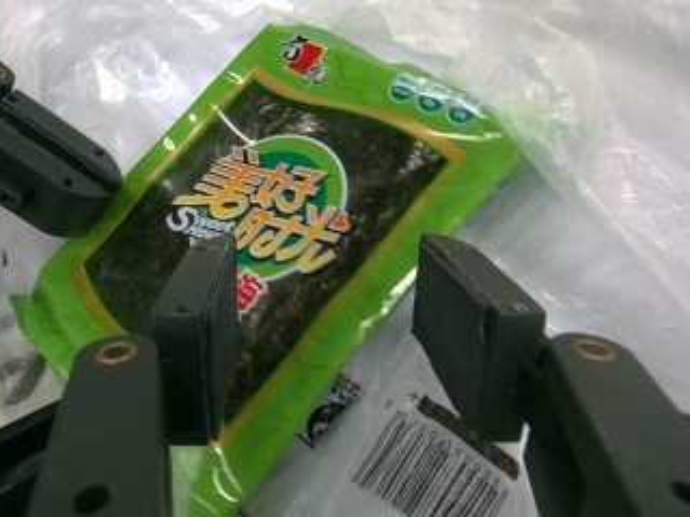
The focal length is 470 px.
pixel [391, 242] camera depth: 13 cm
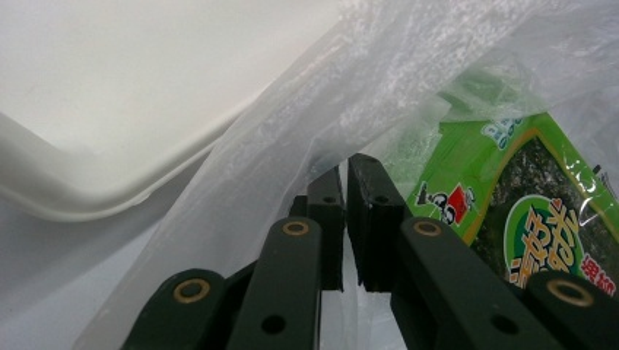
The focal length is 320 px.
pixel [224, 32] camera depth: 12 cm
